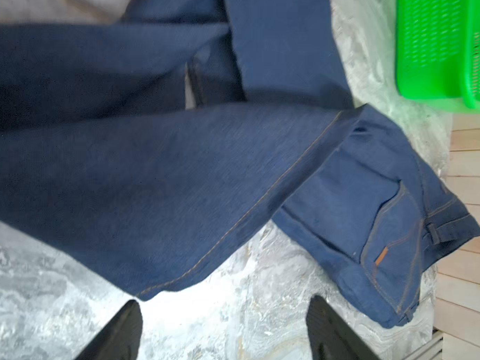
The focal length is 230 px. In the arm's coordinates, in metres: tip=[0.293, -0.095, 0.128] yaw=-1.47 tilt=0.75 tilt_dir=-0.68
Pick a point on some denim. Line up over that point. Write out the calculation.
Denim: pixel (134, 217)
Going straight down, the gripper lands at: (160, 264)
Gap right in the picture ~ -0.017 m
Gap up in the picture ~ 0.030 m
Picture right, in the arm's axes = (cos(yaw), sin(yaw)) = (cos(-1.47), sin(-1.47)) = (0.101, -0.995)
Picture up, in the arm's axes = (-sin(yaw), cos(yaw)) = (0.995, 0.101)
Move = gap right * picture right + gap up * picture up = -0.017 * (0.101, -0.995) + 0.030 * (0.995, 0.101) = (0.028, 0.020) m
New position = tip + move = (0.293, -0.095) + (0.028, 0.020) = (0.321, -0.075) m
Distance to move = sqrt(0.028**2 + 0.020**2) = 0.034 m
Lined up before the move (within 0.02 m)? 0.034 >= 0.02, so no
